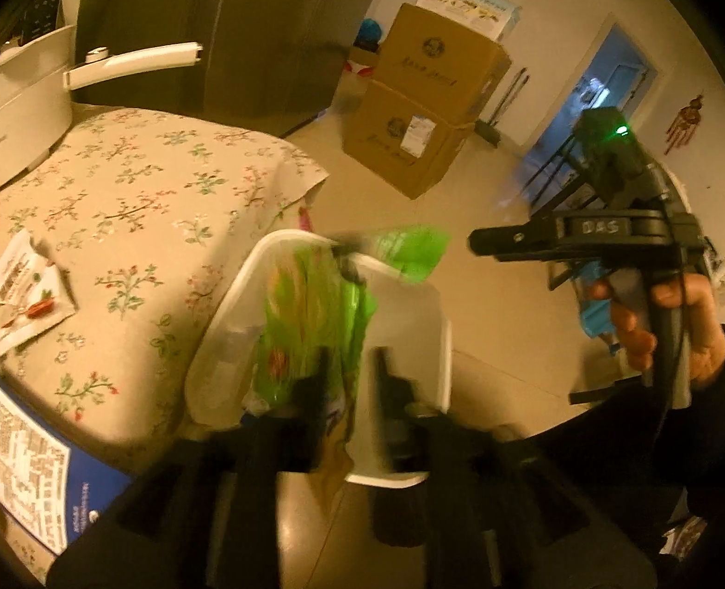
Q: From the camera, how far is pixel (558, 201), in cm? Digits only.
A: 111.4
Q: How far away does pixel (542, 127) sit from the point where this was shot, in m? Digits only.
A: 1.928
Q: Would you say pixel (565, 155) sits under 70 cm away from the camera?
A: No
